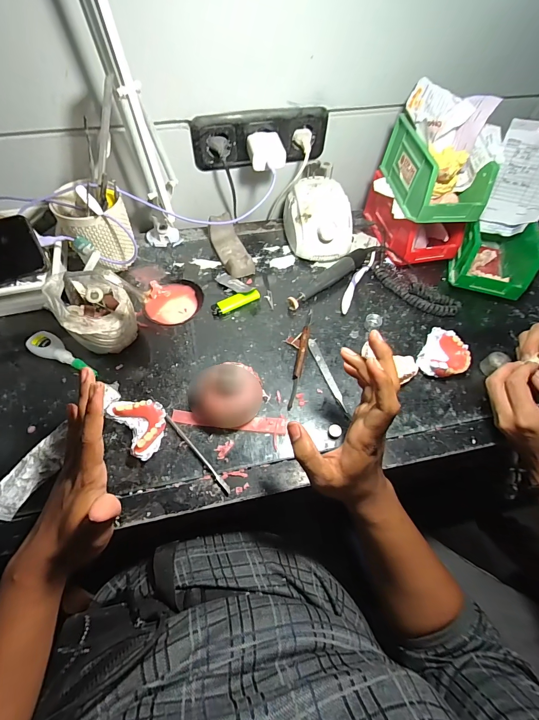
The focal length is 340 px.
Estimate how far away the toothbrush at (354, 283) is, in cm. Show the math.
Opposite edges: (373, 250), (340, 311)
True size parallel to the image plane ≈ 11.6 cm
Apparent size = √((373 − 340)² + (311 − 250)²) = 69 px
Distance from the camera = focal length × true size ÷ apparent size = 340 × 11.6 ÷ 69 = 57.2 cm
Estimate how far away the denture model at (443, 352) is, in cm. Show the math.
Opposite edges: (416, 358), (471, 358)
True size parallel to the image plane ≈ 7.8 cm
Apparent size = 471 − 416 = 55 px
Distance from the camera = focal length × true size ÷ apparent size = 340 × 7.8 ÷ 55 = 48.2 cm
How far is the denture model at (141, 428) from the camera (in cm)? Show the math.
Opposite edges: (143, 400), (144, 462)
True size parallel to the image plane ≈ 7.5 cm
Apparent size = √((144 − 143)² + (462 − 400)²) = 62 px
Distance from the camera = focal length × true size ÷ apparent size = 340 × 7.5 ÷ 62 = 41.1 cm
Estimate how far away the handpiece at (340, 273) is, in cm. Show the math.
Opposite edges: (288, 306), (379, 246)
True size parallel to the image plane ≈ 18.3 cm
Apparent size = √((379 − 288)² + (306 − 246)²) = 109 px
Distance from the camera = focal length × true size ÷ apparent size = 340 × 18.3 ÷ 109 = 57.1 cm
